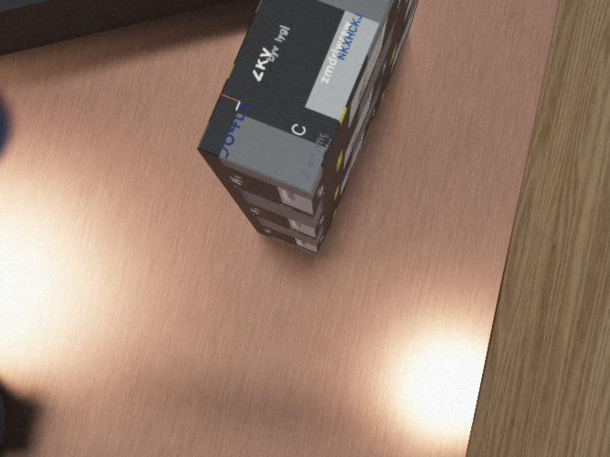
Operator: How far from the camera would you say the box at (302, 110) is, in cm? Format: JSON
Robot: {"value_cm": 32.7}
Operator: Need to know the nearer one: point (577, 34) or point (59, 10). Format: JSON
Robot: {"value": "point (59, 10)"}
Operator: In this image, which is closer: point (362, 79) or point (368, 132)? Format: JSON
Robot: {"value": "point (362, 79)"}
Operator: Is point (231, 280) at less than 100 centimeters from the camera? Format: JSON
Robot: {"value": true}
